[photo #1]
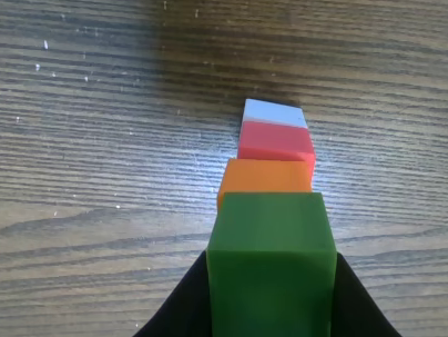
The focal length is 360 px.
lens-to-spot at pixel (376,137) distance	17 cm
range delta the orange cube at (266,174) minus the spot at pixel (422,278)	-10 cm
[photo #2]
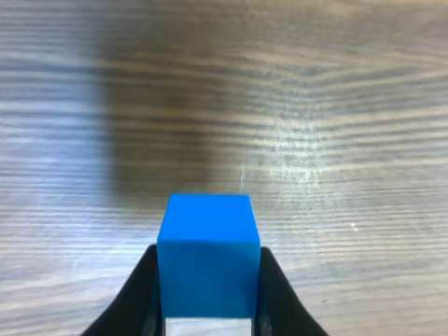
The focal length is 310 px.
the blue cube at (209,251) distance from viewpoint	8 cm
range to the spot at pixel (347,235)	14 cm
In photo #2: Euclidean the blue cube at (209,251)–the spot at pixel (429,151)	11 cm
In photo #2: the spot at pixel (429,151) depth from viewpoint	13 cm
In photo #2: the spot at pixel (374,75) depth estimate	12 cm
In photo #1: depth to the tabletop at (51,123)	18 cm
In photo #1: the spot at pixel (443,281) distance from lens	20 cm
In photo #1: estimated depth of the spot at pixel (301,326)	7 cm
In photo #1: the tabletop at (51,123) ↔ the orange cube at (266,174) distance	12 cm
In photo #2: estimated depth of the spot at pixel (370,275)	16 cm
